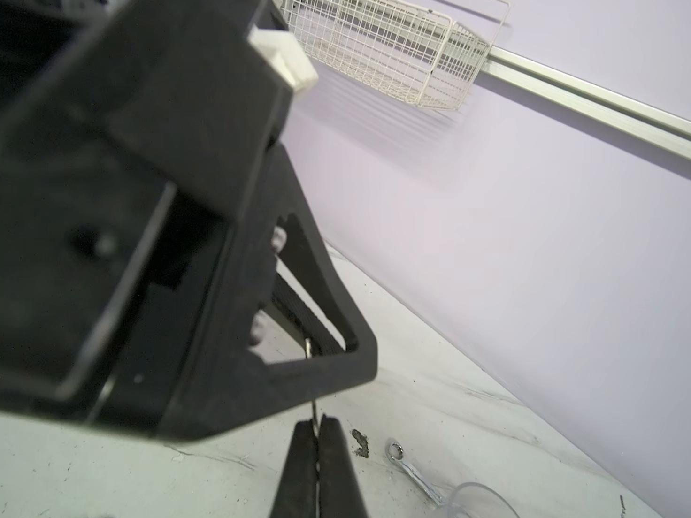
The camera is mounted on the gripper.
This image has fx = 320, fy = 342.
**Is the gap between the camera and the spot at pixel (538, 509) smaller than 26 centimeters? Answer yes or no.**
No

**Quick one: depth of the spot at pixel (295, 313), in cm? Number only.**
11.1

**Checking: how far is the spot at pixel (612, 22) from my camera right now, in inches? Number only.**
15.5

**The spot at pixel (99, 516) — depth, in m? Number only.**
0.248

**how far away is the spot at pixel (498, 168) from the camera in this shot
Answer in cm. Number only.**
50.3

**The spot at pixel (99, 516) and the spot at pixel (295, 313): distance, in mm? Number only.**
299

